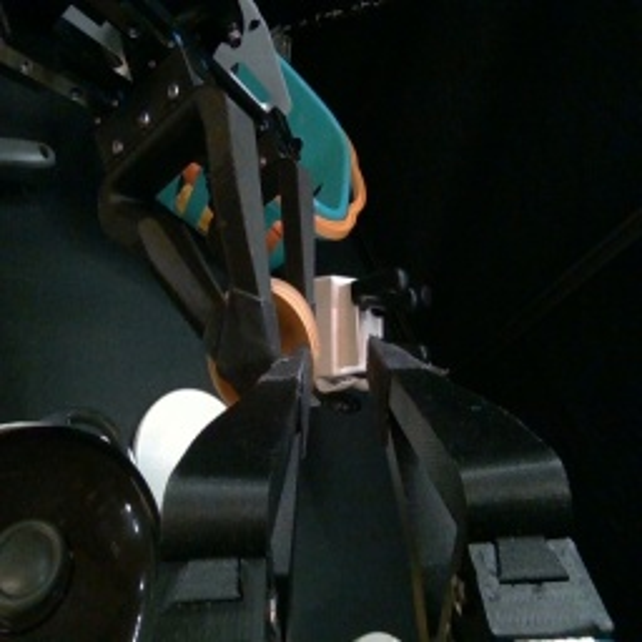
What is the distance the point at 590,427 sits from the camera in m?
0.65

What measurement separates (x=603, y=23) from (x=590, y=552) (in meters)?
0.64

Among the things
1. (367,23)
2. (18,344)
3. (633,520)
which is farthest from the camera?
(367,23)

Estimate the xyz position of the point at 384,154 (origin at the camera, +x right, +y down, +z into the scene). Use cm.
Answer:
(14.6, -28.5, 88.9)

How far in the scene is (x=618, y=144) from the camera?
0.60 m

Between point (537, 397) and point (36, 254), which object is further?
point (537, 397)

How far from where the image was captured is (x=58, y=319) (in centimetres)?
34.4

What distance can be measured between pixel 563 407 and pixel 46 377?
0.74 meters

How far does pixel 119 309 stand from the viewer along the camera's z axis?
384mm

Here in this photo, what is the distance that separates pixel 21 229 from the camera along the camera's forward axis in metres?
0.36

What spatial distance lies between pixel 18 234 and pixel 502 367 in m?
0.74

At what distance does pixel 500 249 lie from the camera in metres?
0.73

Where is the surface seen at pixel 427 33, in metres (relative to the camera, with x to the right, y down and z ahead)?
(0.218, -0.441, 0.797)

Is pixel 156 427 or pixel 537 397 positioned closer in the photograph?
pixel 156 427

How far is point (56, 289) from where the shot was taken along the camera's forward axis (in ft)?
1.17

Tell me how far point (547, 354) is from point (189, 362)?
0.60 meters

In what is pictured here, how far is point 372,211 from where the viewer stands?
0.92 m
